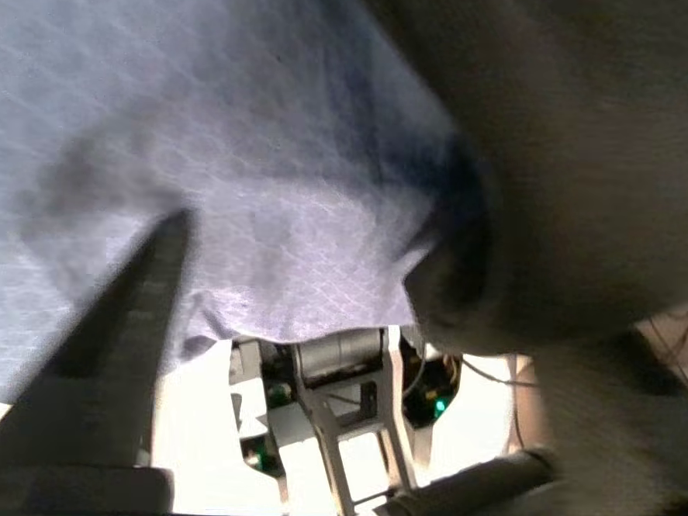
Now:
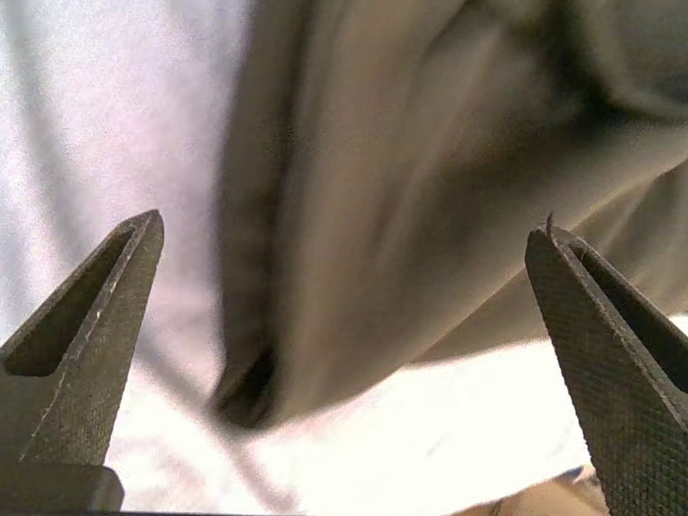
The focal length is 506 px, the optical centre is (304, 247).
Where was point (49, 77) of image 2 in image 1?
out of view
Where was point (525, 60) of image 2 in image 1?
out of view
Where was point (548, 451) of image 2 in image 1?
out of view
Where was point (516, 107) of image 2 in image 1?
out of view
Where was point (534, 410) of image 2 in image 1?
out of view
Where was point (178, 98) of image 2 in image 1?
out of view
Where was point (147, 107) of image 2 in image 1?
out of view
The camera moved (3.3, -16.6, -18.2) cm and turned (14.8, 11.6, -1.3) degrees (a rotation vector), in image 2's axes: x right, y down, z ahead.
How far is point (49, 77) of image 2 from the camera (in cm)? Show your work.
Same point in image 1: out of view, so can't triangulate
Depth ≈ 20.8 cm
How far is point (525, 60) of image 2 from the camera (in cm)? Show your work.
Same point in image 1: out of view, so can't triangulate
Depth ≈ 29.2 cm
